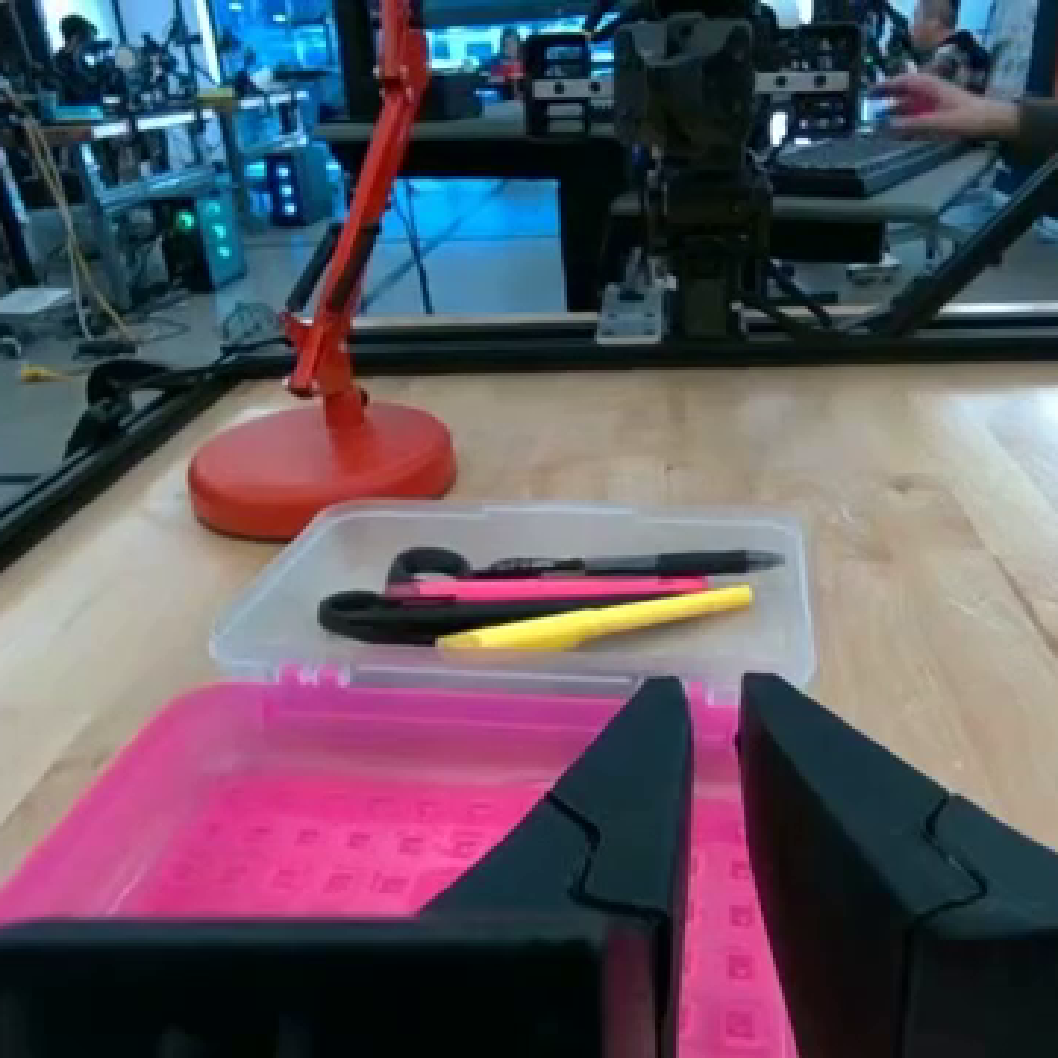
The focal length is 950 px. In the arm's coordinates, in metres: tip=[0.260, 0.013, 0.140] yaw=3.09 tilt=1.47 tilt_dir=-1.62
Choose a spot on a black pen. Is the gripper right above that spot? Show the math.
Black pen: at (677, 562)
Where the gripper would land: below the image
Gap right in the image ≈ 0.011 m
Gap up in the image ≈ 0.287 m
Image right, in the arm's axes = (cos(yaw), sin(yaw)) = (cos(3.09), sin(3.09)) = (-0.999, 0.052)
Image up, in the arm's axes = (-sin(yaw), cos(yaw)) = (-0.052, -0.999)
Move = gap right * image right + gap up * image up = 0.011 * (-0.999, 0.052) + 0.287 * (-0.052, -0.999) = (-0.026, -0.286) m
Goal = tip + move = (0.260, 0.013) + (-0.026, -0.286) = (0.234, -0.273) m
Length of the move = sqrt((-0.026)^2 + (-0.286)^2) = 0.287 m
Lined up (within 0.02 m)? 0.287 >= 0.02, so no
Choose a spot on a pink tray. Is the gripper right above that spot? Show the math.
Pink tray: at (304, 803)
Where the gripper would land: below the image
Gap right in the image ≈ -0.126 m
Gap up in the image ≈ 0.167 m
Image right, in the arm's axes = (cos(yaw), sin(yaw)) = (cos(3.09), sin(3.09)) = (-0.999, 0.052)
Image up, in the arm's axes = (-sin(yaw), cos(yaw)) = (-0.052, -0.999)
Move = gap right * image right + gap up * image up = -0.126 * (-0.999, 0.052) + 0.167 * (-0.052, -0.999) = (0.117, -0.173) m
Goal = tip + move = (0.260, 0.013) + (0.117, -0.173) = (0.377, -0.160) m
Length of the move = sqrt(0.117^2 + (-0.173)^2) = 0.209 m
Lined up (within 0.02 m)? 0.209 >= 0.02, so no
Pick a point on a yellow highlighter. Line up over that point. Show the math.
Yellow highlighter: at (545, 633)
Where the gripper would land: below the image
Gap right in the image ≈ -0.046 m
Gap up in the image ≈ 0.244 m
Image right, in the arm's axes = (cos(yaw), sin(yaw)) = (cos(3.09), sin(3.09)) = (-0.999, 0.052)
Image up, in the arm's axes = (-sin(yaw), cos(yaw)) = (-0.052, -0.999)
Move = gap right * image right + gap up * image up = -0.046 * (-0.999, 0.052) + 0.244 * (-0.052, -0.999) = (0.033, -0.246) m
Goal = tip + move = (0.260, 0.013) + (0.033, -0.246) = (0.293, -0.233) m
Length of the move = sqrt(0.033^2 + (-0.246)^2) = 0.248 m
Lined up to begin with (within 0.02 m)? 0.248 >= 0.02, so no
